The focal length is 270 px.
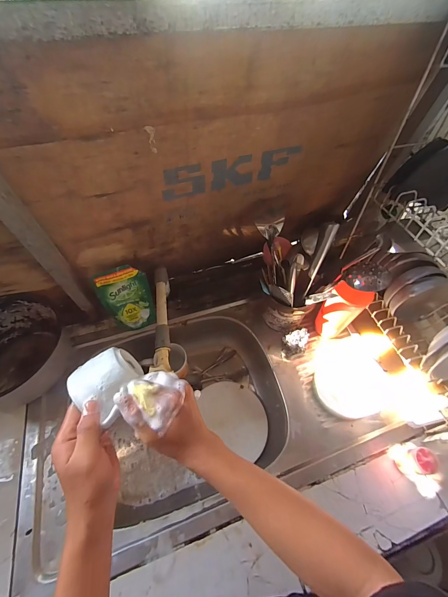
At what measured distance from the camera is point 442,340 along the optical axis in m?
0.552

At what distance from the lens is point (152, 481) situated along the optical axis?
2.090ft

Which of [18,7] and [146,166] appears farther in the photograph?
[146,166]

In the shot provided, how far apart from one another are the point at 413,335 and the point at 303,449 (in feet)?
1.385

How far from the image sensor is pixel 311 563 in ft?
1.016

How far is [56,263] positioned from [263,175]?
18.09 inches

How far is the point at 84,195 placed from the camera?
45.7 centimetres

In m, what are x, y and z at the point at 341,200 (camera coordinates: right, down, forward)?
(0.343, -0.290, 0.770)

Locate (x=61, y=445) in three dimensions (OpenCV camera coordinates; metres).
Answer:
(-0.173, 0.153, 0.303)

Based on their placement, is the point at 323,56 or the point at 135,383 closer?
the point at 135,383

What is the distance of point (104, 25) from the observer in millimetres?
262

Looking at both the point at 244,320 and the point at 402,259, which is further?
the point at 244,320

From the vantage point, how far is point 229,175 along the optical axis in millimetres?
531

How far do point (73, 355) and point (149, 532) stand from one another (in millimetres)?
403

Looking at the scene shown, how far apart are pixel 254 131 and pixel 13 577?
2.768 ft

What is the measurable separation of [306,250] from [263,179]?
7.73 inches

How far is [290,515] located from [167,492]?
15.73 inches

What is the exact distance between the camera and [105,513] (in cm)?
31.0

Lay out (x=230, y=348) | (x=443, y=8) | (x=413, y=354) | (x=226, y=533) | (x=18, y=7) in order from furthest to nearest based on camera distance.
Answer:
(x=230, y=348) > (x=413, y=354) > (x=226, y=533) > (x=443, y=8) > (x=18, y=7)

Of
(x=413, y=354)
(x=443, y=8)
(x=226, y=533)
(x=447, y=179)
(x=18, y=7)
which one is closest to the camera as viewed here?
(x=18, y=7)

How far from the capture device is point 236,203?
0.610 meters

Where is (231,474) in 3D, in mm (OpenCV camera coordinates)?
(9, 204, 340)

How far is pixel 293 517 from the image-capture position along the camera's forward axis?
12.73 inches
